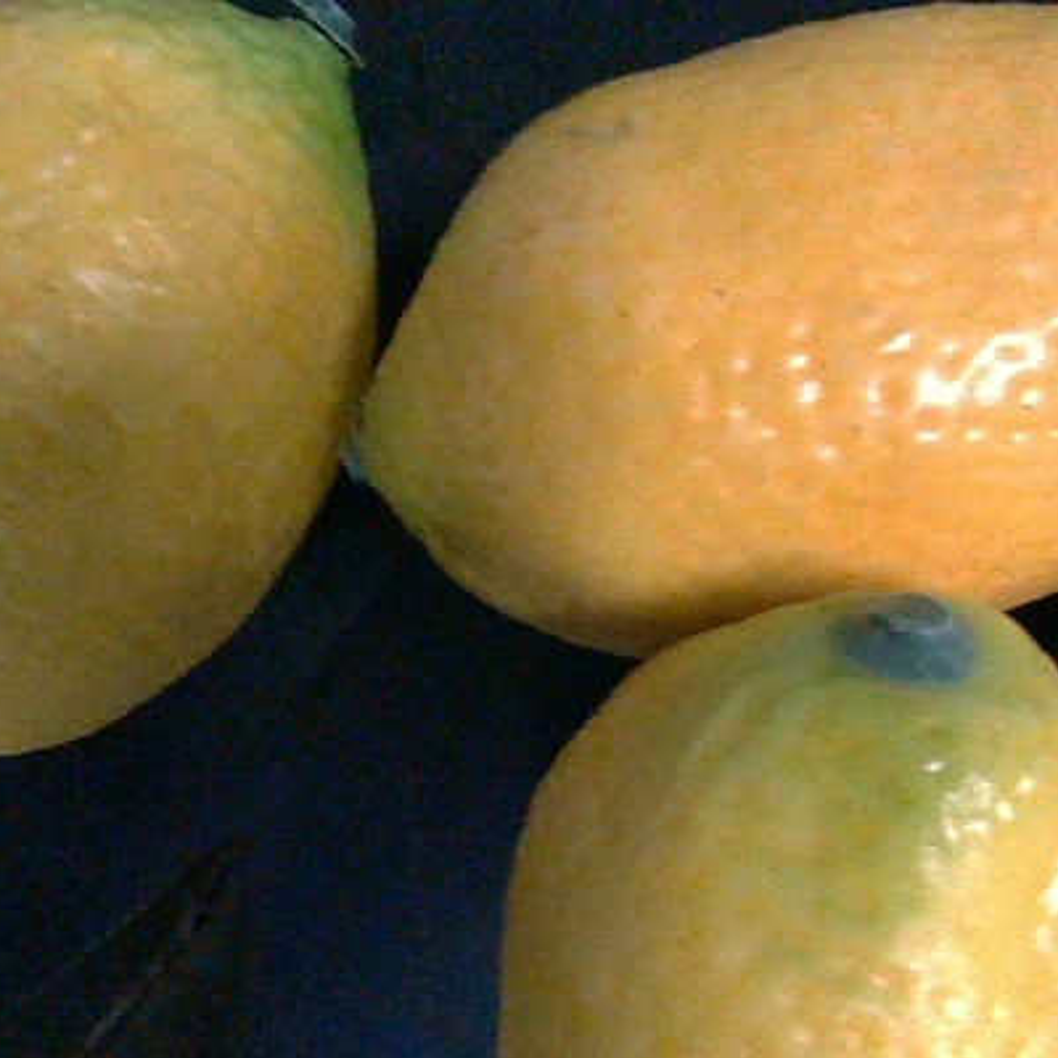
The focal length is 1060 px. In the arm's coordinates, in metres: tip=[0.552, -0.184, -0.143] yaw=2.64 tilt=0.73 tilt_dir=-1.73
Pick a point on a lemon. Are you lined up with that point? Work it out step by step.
Lemon: at (866, 979)
Where the gripper would land if it went straight down: (654, 883)
Offset right in the image: about 0.020 m
Offset up in the image: about -0.003 m
Image right, in the arm's axes = (cos(yaw), sin(yaw)) = (cos(2.64), sin(2.64)) = (-0.877, 0.481)
Image up, in the arm's axes = (-sin(yaw), cos(yaw)) = (-0.481, -0.877)
Move = offset right * image right + offset up * image up = 0.020 * (-0.877, 0.481) + (-0.003) * (-0.481, -0.877) = (-0.016, 0.012) m
Target = tip + move = (0.552, -0.184) + (-0.016, 0.012) = (0.536, -0.172) m
Distance to move = sqrt((-0.016)^2 + 0.012^2) = 0.02000 m
Lined up (within 0.02 m)? 0.02000 >= 0.02, so no
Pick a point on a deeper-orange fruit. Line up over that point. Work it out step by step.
Deeper-orange fruit: at (837, 318)
Where the gripper would land if it went straight down: (654, 883)
Offset right in the image: about 0.019 m
Offset up in the image: about 0.040 m
Image right, in the arm's axes = (cos(yaw), sin(yaw)) = (cos(2.64), sin(2.64)) = (-0.877, 0.481)
Image up, in the arm's axes = (-sin(yaw), cos(yaw)) = (-0.481, -0.877)
Move = offset right * image right + offset up * image up = 0.019 * (-0.877, 0.481) + 0.040 * (-0.481, -0.877) = (-0.036, -0.026) m
Target = tip + move = (0.552, -0.184) + (-0.036, -0.026) = (0.516, -0.210) m
Distance to move = sqrt((-0.036)^2 + (-0.026)^2) = 0.044 m
Lined up to begin with (within 0.02 m)? 0.044 >= 0.02, so no
